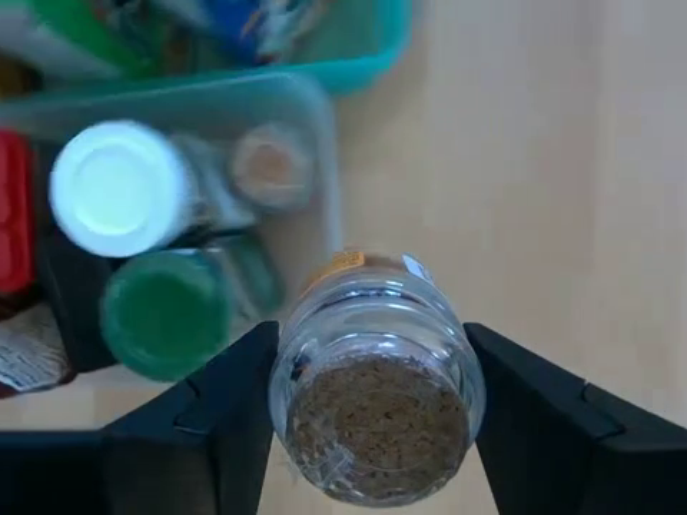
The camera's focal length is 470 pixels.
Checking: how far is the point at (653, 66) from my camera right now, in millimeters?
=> 247
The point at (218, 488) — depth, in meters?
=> 0.061
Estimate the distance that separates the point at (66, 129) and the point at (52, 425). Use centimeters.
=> 18.2
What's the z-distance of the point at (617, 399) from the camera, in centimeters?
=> 7.0
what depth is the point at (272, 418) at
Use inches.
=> 3.3
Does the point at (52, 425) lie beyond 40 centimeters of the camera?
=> no
